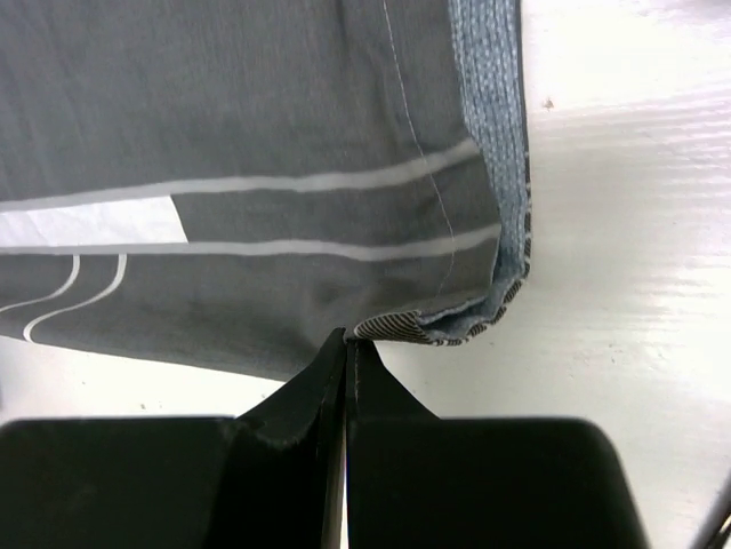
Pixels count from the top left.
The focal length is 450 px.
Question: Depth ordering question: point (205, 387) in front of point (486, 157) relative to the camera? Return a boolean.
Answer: false

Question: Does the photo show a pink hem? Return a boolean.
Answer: false

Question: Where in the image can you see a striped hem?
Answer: (392, 327)

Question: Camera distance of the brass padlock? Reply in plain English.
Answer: I can't see the brass padlock here.

